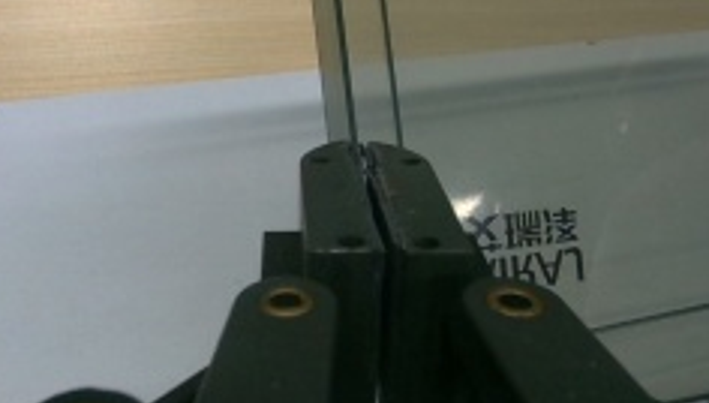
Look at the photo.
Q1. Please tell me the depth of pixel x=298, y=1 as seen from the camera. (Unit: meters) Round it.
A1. 0.24 meters

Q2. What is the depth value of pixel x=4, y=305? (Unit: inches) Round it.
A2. 6 inches

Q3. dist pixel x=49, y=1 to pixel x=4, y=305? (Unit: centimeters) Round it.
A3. 12 centimeters

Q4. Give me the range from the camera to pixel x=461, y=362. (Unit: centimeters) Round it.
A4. 7 centimeters

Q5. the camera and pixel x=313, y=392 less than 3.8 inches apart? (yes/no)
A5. yes

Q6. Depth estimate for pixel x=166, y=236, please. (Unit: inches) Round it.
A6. 6 inches

